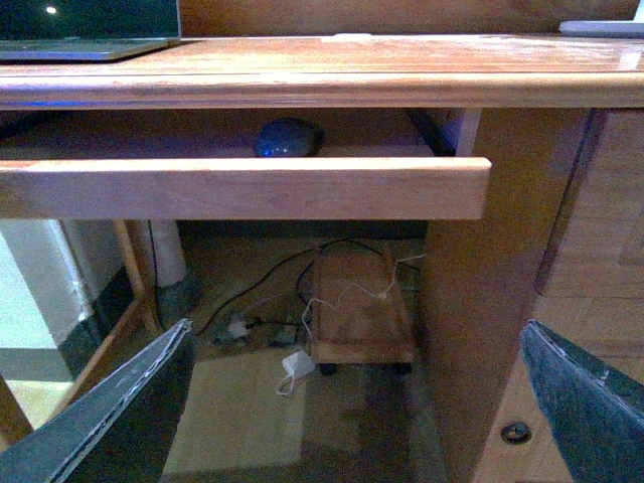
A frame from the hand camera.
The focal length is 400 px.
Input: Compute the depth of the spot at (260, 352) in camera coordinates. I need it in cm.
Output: 114.5
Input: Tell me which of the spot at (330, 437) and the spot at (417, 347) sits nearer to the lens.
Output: spot at (330, 437)
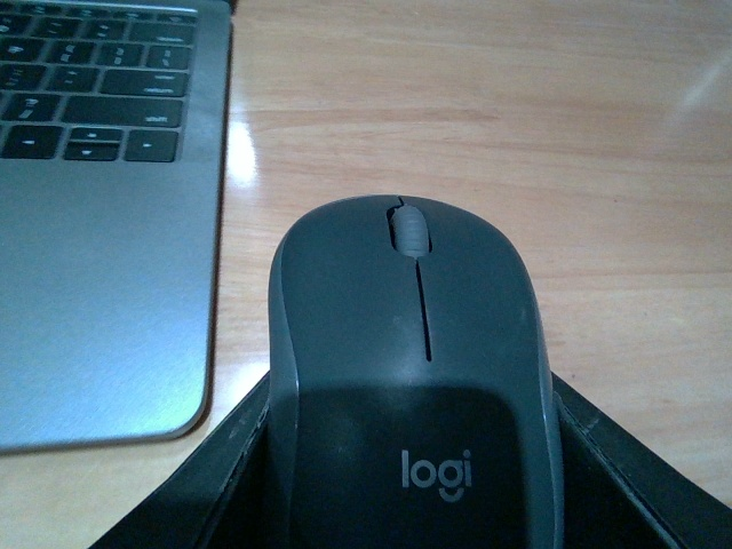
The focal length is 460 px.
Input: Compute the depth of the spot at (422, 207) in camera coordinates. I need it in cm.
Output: 10.3
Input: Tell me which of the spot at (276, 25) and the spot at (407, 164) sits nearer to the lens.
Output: spot at (407, 164)
